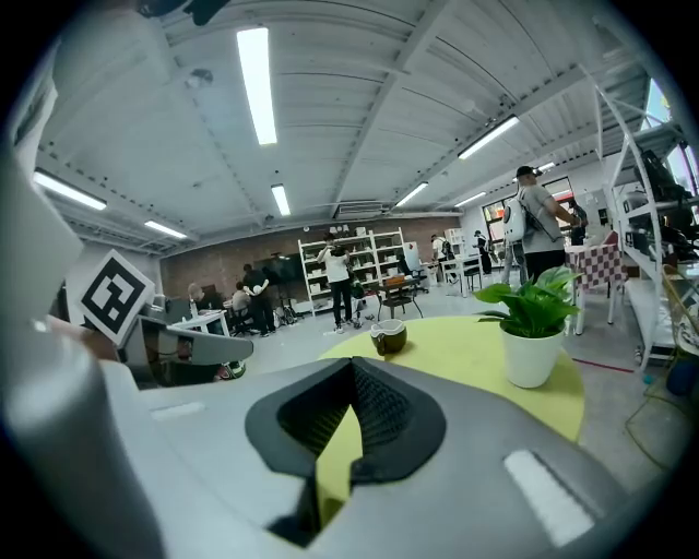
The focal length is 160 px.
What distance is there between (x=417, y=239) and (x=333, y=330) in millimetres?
3790

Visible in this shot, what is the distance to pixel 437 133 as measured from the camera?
1835mm

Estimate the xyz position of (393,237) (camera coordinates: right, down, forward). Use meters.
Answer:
(1.199, -1.133, 4.616)

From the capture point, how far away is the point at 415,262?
441.0cm

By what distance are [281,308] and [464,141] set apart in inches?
195.79

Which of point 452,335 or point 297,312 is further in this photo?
point 297,312

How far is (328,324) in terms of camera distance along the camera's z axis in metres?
2.890

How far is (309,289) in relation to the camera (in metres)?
3.780

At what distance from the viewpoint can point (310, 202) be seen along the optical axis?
12.168 feet

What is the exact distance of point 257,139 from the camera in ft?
4.876

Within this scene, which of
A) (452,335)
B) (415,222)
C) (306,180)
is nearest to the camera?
(452,335)

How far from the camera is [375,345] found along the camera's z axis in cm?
39.1

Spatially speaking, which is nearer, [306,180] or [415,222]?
[306,180]

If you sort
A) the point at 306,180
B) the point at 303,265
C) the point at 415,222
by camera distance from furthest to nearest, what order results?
the point at 415,222 → the point at 303,265 → the point at 306,180

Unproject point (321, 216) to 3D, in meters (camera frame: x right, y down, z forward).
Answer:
(-0.864, -1.683, 4.423)

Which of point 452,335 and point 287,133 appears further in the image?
point 287,133

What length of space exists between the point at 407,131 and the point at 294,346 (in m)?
3.472

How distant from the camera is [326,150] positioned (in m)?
2.039

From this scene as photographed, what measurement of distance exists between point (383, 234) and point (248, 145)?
11.835 ft

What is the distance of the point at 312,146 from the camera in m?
1.909

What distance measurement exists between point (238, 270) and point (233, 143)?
317.7 centimetres

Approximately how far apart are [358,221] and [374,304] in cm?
235.8

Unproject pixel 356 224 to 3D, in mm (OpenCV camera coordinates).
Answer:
(119, -1474, 4512)
